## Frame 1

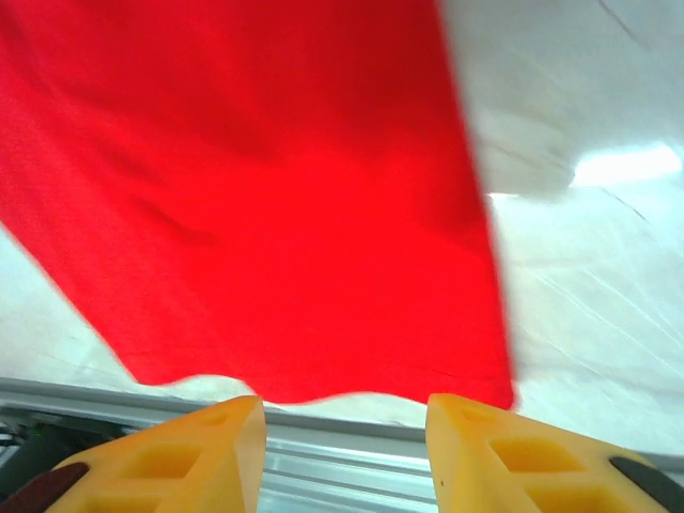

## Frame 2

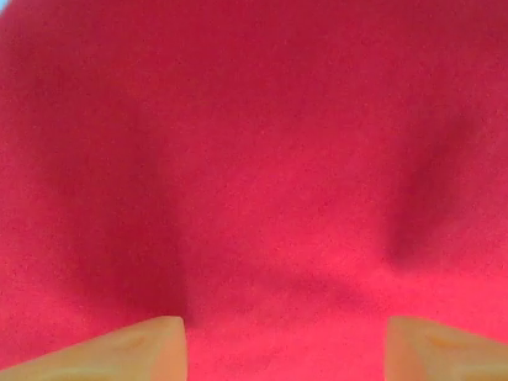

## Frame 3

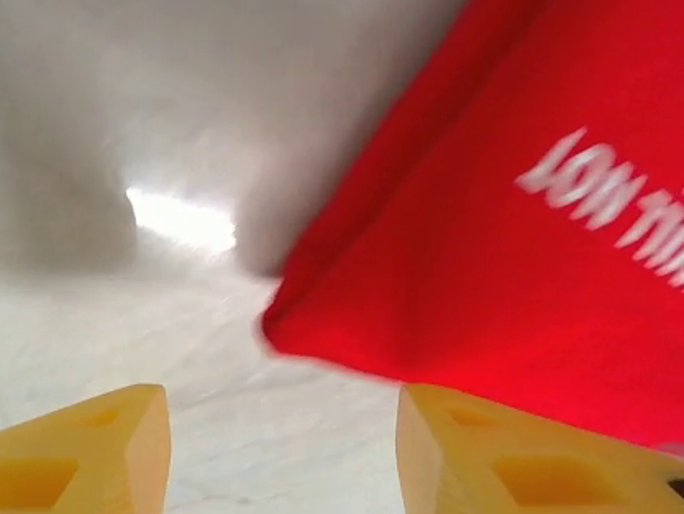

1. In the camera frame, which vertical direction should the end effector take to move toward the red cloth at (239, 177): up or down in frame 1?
up
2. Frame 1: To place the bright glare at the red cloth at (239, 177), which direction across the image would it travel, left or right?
left
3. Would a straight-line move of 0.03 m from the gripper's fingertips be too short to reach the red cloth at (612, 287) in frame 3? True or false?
true
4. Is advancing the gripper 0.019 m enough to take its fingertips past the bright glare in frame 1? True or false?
false
